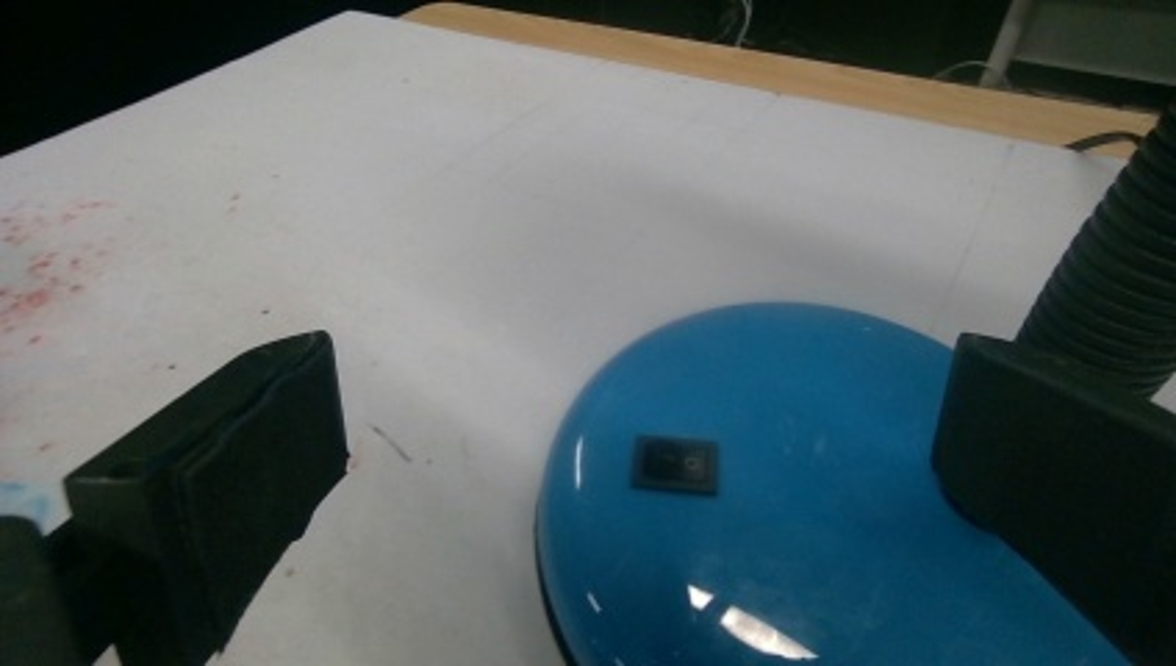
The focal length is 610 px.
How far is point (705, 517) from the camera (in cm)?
14.4
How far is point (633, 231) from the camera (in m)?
0.269
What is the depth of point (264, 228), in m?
0.295
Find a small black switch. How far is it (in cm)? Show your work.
Pixel: (675, 464)
Edge pixels: (636, 461), (716, 468)
Size in the image = √((716 - 636)² + (468 - 461)²) = 80 px
Actual size ≈ 2.0 cm
Distance from the camera = focal length · actual size / size in the image = 610 · 2.0 / 80 = 15.2 cm
